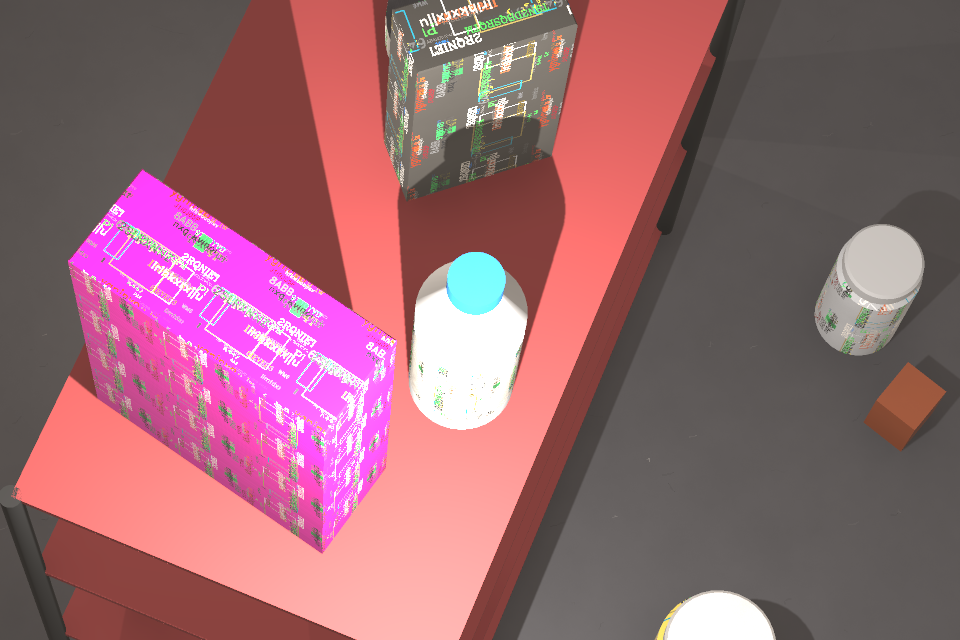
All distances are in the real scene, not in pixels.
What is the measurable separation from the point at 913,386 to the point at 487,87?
648 millimetres

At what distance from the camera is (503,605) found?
209.3 centimetres

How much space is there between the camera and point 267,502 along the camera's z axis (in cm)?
159.6

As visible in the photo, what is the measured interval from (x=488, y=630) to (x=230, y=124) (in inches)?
20.96

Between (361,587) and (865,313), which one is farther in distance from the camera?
(865,313)

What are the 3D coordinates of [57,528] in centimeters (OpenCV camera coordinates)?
(-25.6, 12.6, 177.4)

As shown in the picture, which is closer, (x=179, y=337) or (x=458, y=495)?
(x=179, y=337)

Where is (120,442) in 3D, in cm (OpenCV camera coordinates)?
(-20.0, 6.8, 163.2)

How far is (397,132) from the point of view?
164.3 cm

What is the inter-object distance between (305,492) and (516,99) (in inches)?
9.86

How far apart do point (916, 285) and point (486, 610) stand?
39.7 centimetres

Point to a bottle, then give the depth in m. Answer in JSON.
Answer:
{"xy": [466, 341], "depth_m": 1.529}

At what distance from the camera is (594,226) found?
1.69m

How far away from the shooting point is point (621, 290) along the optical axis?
2.01 metres

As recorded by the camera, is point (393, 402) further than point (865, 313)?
No

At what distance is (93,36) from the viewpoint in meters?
2.23

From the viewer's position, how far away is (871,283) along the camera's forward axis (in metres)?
2.06

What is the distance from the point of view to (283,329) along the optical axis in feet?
4.69
